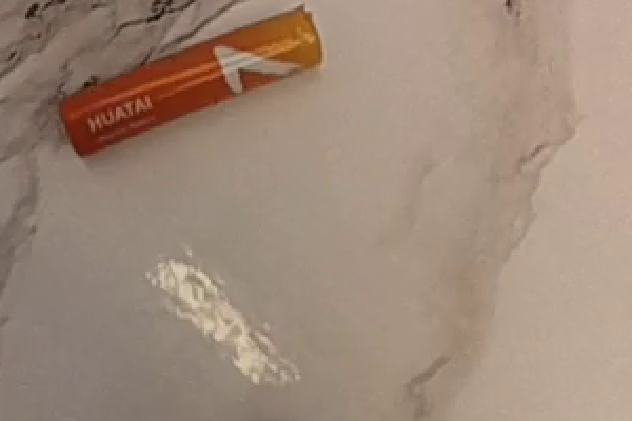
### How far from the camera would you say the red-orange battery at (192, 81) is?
Roughly 10.8 centimetres from the viewpoint.

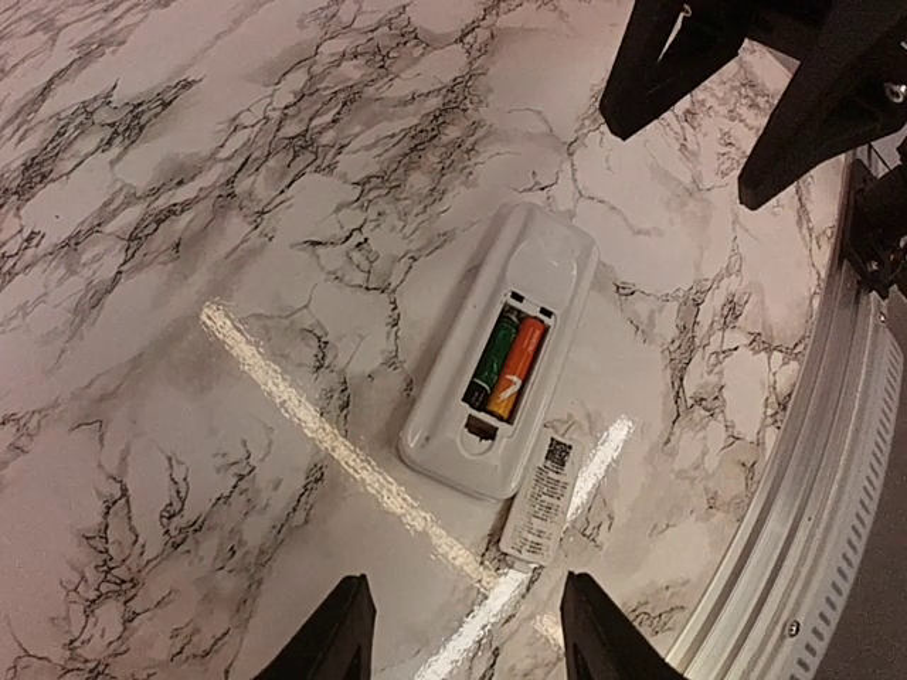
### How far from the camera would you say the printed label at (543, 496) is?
Roughly 19.0 centimetres from the viewpoint.

